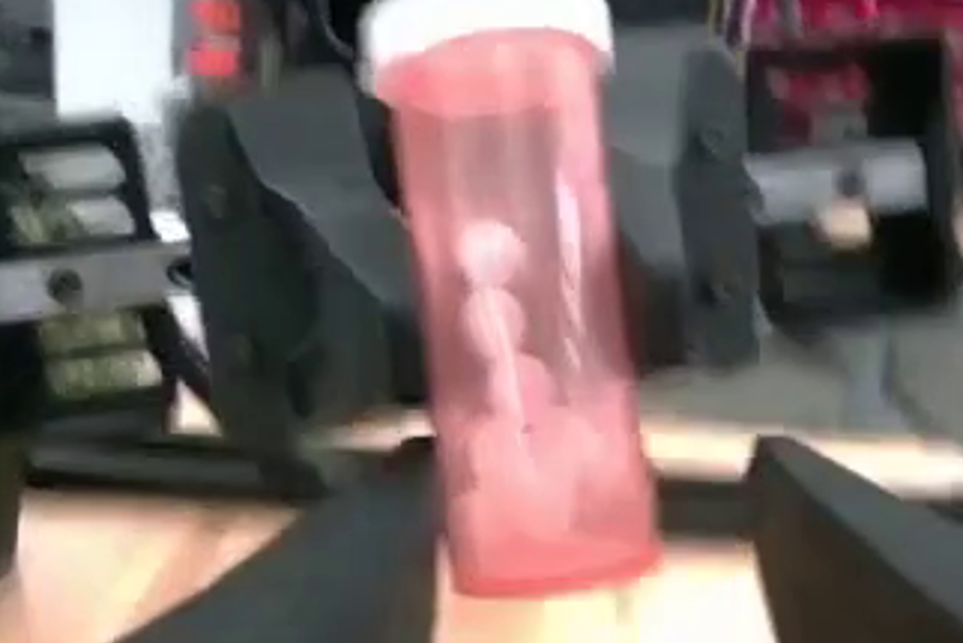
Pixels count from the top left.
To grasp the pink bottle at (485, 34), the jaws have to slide left.
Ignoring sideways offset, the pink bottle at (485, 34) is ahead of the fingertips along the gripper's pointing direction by 0.3 in.
